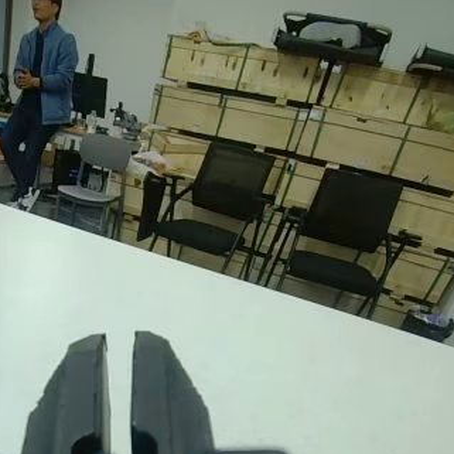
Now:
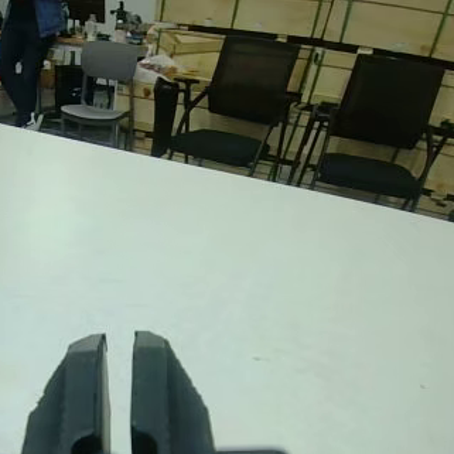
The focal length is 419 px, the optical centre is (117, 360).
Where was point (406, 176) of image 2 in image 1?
[367, 276]
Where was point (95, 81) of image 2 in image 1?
[91, 166]
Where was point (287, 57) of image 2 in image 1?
[264, 165]
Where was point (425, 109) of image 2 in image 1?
[384, 219]
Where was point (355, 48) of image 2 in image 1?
[324, 163]
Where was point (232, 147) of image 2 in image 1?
[211, 237]
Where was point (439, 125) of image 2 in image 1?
[397, 234]
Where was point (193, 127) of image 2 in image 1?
[176, 217]
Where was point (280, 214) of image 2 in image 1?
[246, 310]
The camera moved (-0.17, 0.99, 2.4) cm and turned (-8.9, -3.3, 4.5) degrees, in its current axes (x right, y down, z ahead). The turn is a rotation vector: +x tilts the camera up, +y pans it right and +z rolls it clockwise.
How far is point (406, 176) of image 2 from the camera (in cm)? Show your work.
Same point in image 1: (367, 276)
Lens distortion: small
Without the rotation = (367, 276) rotated by (8.9, 3.3, -4.5) degrees = (404, 178)
Parallax in x = 404 − 406 = -2 px, too small to triangulate
Depth by eye ≈ 218.8 cm
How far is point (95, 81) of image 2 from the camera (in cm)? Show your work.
Same point in image 1: (91, 166)
Lens distortion: small
Without the rotation = (91, 166) rotated by (8.9, 3.3, -4.5) degrees = (95, 83)
Parallax in y = 83 − 81 = 2 px, too small to triangulate
Depth by eye ≈ 305.2 cm
